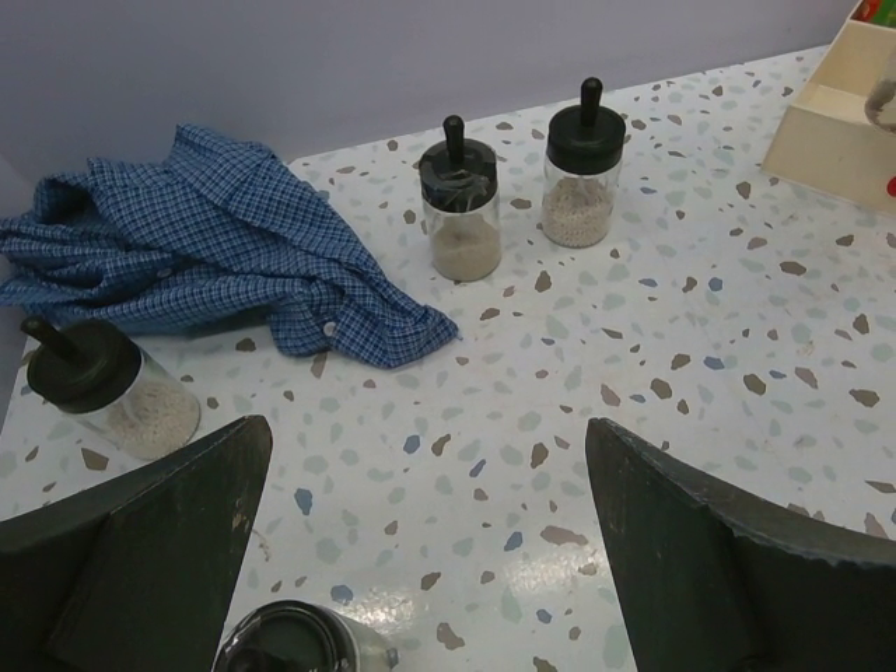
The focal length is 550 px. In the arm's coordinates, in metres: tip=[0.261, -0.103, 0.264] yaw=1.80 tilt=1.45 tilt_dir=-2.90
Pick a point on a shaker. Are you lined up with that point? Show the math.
Shaker: pixel (88, 370)
Where the gripper would land if lowered straight down: (481, 599)
Gap right in the picture ≈ -0.247 m
Gap up in the picture ≈ 0.123 m
Picture right, in the arm's axes = (cos(yaw), sin(yaw)) = (cos(1.80), sin(1.80)) = (-0.227, 0.974)
Picture up, in the arm's axes = (-sin(yaw), cos(yaw)) = (-0.974, -0.227)
Move = gap right × picture right + gap up × picture up = -0.247 × (-0.227, 0.974) + 0.123 × (-0.974, -0.227) = (-0.064, -0.268) m
Goal = tip + move = (0.261, -0.103) + (-0.064, -0.268) = (0.197, -0.371) m
Length of the move = √((-0.064)² + (-0.268)²) = 0.276 m
Lined up (within 0.02 m)? 0.276 ≥ 0.02, so no
